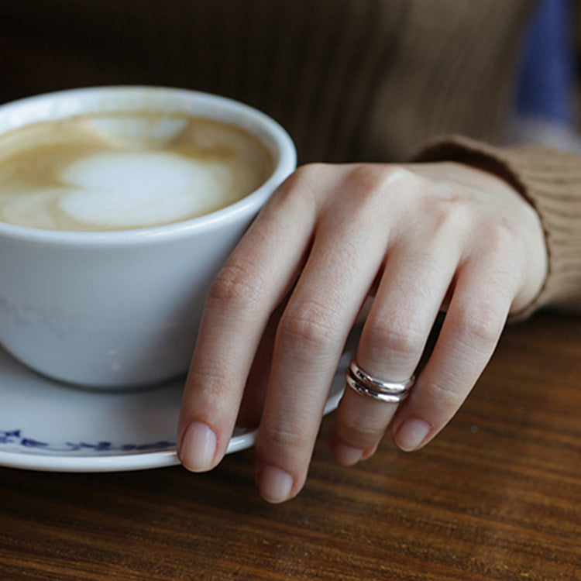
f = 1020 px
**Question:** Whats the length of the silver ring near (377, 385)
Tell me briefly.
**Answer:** Estimated 0.02 m.

